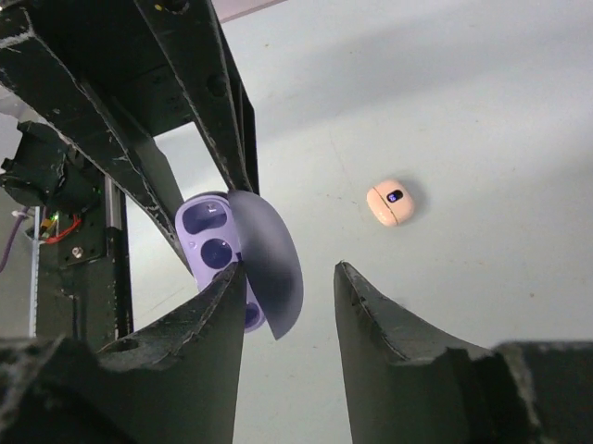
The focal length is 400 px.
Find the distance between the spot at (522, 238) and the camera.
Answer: 43.4 cm.
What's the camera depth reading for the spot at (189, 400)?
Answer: 6.2 cm.
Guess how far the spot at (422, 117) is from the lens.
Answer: 51.0 cm.
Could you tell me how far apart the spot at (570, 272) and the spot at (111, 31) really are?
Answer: 46.1 cm.
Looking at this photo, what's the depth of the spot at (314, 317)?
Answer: 45.3 cm.
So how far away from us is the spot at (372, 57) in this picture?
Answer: 55.7 cm.
